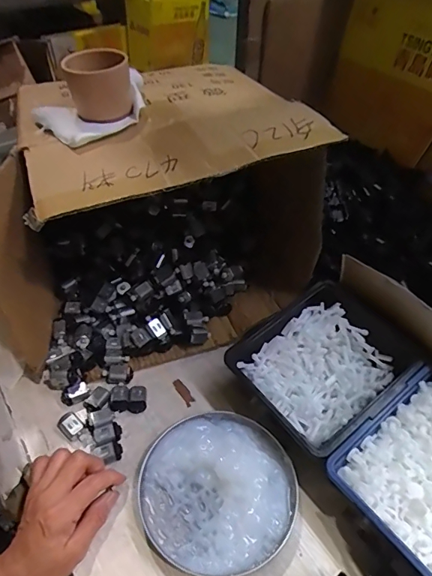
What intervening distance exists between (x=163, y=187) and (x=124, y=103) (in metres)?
0.137

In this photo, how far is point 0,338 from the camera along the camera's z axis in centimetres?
45.4

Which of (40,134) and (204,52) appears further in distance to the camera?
(204,52)

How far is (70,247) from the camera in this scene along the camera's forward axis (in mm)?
539

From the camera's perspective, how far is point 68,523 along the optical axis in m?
0.344

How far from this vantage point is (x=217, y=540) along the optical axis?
36.4 cm

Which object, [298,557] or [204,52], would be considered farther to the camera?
[204,52]

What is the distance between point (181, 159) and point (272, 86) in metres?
0.336

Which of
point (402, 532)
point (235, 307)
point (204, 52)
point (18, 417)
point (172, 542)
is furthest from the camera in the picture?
point (204, 52)

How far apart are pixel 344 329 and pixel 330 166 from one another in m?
0.244

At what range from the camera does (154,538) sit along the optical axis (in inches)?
14.64

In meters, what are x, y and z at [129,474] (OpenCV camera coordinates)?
(-0.086, 0.184, 0.413)

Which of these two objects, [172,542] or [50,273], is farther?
[50,273]

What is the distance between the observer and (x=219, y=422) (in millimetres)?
435

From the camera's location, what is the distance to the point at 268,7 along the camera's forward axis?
1.826 feet

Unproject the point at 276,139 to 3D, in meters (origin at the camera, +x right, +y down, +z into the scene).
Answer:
(0.057, -0.140, 0.393)

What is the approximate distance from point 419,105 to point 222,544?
60.4 centimetres

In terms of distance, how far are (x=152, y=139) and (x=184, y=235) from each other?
0.537 ft

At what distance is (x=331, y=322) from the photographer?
47.8cm

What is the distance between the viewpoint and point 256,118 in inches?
16.90

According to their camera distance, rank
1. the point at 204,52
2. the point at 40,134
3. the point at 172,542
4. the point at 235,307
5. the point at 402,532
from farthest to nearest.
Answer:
the point at 204,52 → the point at 235,307 → the point at 40,134 → the point at 172,542 → the point at 402,532

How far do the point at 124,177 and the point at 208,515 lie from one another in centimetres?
31.3

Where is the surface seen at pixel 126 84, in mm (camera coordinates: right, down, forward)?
(-90, -205, 421)
